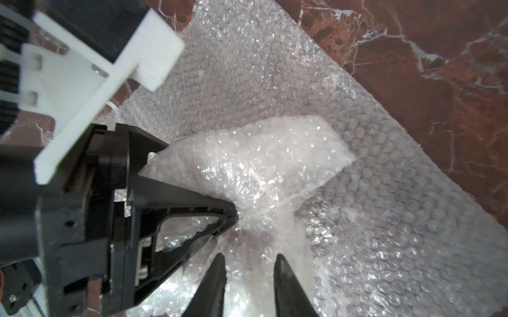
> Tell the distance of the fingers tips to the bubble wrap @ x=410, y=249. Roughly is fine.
Close to 0.16m.
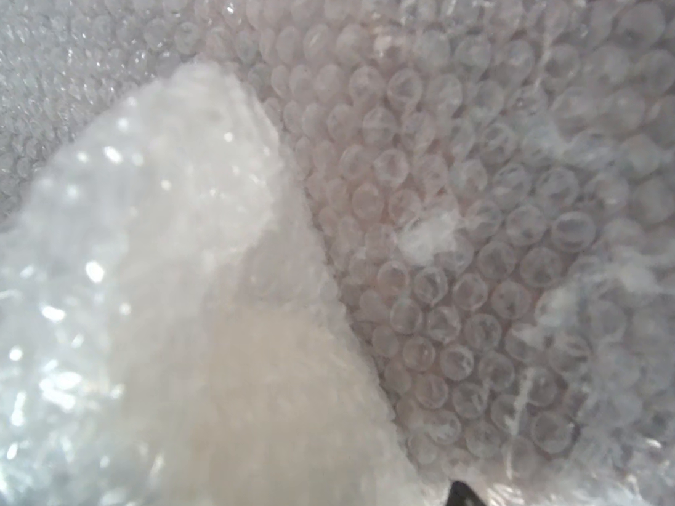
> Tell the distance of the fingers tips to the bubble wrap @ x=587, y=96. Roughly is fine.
Close to 0.11m.
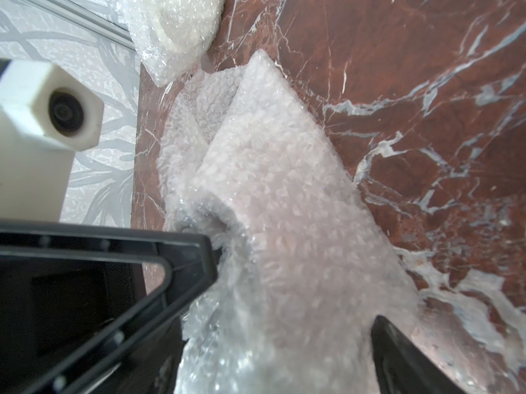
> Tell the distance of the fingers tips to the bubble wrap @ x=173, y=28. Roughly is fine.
Close to 0.31m.
